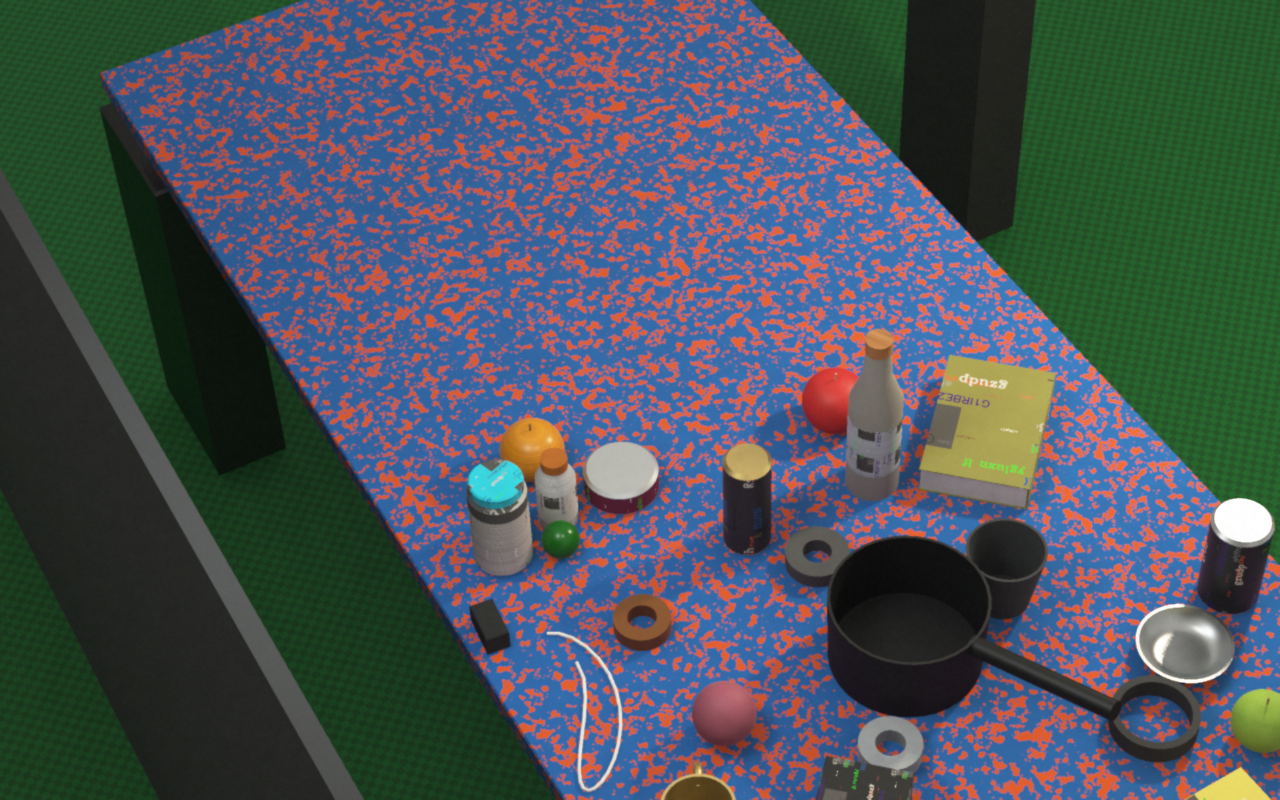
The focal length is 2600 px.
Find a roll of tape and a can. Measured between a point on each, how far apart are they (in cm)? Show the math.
Roll of tape: at (814, 543), depth ~ 285.7 cm
Can: at (1235, 556), depth ~ 271.5 cm
Difference across the image ~ 43.0 cm
Depth difference = 285.7 - 271.5 = 14.2 cm
Total distance = sqrt(difference across the image**2 + depth difference**2) = sqrt(43.0**2 + 14.2**2) = 45.3 cm
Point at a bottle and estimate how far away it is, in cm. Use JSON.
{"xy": [556, 488], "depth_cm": 284.2}
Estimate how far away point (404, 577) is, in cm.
374.7
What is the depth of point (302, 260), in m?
3.201
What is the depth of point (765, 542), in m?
2.858
